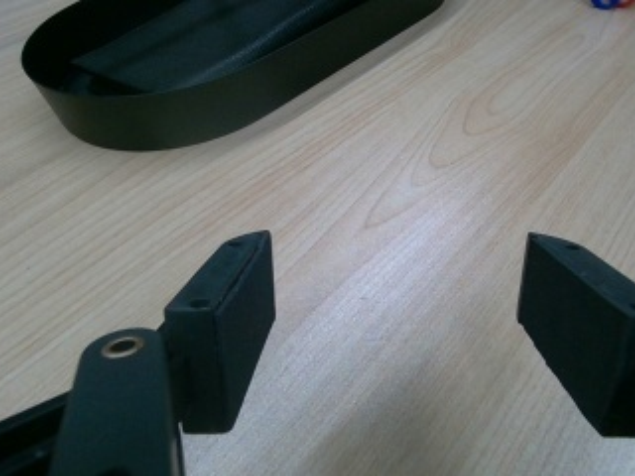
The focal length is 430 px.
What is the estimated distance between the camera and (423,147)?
0.663 feet

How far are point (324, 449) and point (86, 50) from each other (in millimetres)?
283

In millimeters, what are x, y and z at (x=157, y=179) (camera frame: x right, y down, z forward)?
(-75, -28, 212)

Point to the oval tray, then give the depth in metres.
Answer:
(233, 94), 0.215 metres

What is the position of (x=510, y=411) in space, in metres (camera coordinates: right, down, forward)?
(0.057, 0.052, 0.122)

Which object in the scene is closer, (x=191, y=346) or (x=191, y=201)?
(x=191, y=346)

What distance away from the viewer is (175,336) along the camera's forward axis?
2.87 inches

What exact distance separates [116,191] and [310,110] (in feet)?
0.343

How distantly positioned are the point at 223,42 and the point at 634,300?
0.245m

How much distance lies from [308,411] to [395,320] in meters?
0.041

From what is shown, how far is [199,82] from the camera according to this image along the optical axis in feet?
0.741

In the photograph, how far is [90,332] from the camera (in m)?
0.162

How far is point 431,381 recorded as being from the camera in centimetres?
13.2

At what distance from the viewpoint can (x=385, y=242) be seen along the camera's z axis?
16.9 centimetres

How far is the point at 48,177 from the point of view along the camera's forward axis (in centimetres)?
22.3

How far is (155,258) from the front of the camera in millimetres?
180

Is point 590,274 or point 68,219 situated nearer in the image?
point 590,274

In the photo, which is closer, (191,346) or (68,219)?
(191,346)
